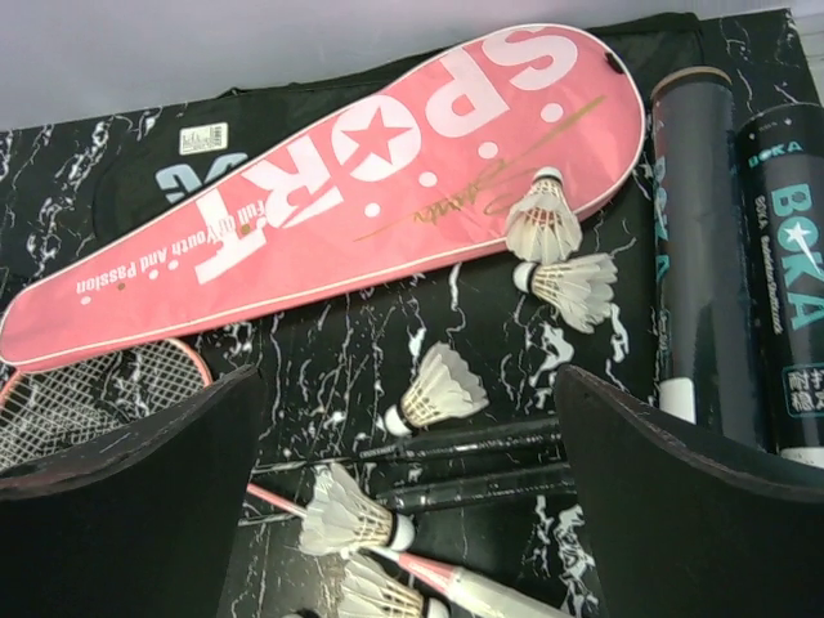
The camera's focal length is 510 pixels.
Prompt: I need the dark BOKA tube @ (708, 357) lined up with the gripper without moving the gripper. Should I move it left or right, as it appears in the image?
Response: Left.

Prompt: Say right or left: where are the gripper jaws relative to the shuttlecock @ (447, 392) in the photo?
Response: Left.

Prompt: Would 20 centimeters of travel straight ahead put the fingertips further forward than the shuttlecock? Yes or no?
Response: Yes.

